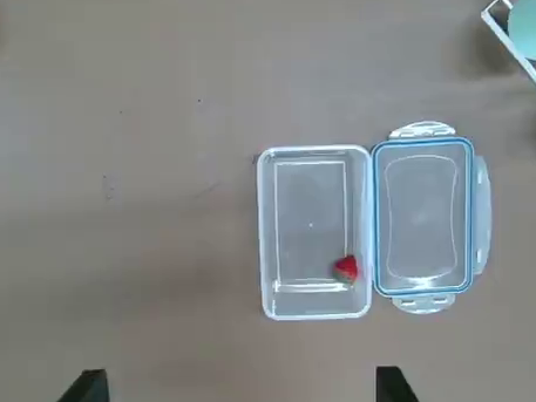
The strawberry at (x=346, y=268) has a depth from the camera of 23 inches.
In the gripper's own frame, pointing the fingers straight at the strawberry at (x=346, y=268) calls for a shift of 4 inches to the right and 3 inches down.
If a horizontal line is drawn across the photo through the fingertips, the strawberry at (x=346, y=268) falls above it.
